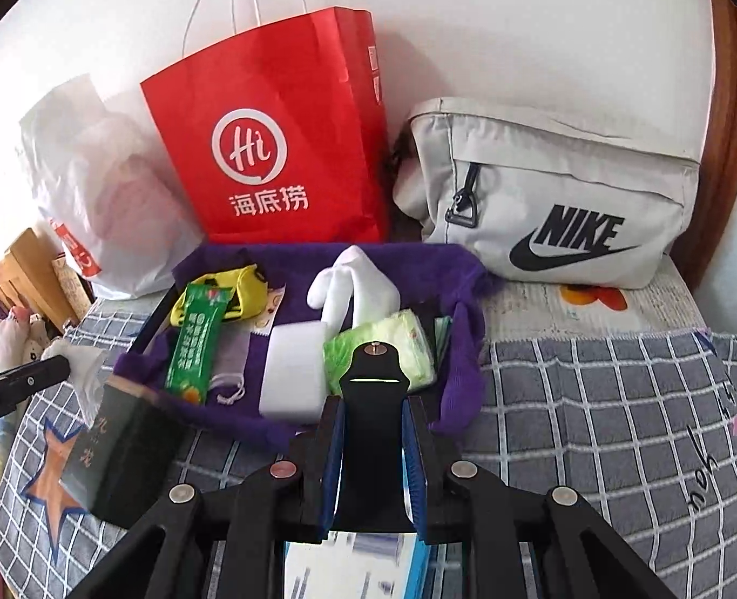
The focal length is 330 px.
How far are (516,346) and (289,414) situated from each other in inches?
7.72

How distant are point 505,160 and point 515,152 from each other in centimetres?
1.3

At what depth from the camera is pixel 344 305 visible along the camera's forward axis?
290 mm

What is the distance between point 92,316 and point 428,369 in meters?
0.52

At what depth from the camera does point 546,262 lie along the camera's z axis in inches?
11.46

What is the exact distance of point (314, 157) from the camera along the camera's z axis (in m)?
0.29

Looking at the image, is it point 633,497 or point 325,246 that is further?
point 325,246

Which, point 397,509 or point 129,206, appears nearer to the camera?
point 397,509

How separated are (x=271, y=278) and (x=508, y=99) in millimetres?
355

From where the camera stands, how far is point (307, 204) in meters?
0.33

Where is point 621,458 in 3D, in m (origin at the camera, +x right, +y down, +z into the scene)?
(0.197, 0.120, 0.180)

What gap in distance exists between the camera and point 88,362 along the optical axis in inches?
6.01

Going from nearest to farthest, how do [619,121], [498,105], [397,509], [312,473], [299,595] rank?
[312,473]
[397,509]
[299,595]
[498,105]
[619,121]

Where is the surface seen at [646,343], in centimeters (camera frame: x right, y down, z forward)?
(27.7, 3.8, 24.4)

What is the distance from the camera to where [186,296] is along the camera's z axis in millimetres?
318

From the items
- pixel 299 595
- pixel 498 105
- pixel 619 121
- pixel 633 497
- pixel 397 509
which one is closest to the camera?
pixel 397 509

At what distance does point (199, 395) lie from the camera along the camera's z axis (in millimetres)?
267

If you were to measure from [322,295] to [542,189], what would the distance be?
22.4cm

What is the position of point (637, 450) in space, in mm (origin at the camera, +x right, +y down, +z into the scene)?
(216, 116, 179)

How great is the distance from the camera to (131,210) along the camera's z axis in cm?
32.2

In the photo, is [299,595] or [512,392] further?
[512,392]

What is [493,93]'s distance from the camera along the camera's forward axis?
320mm

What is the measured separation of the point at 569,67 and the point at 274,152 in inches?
14.07
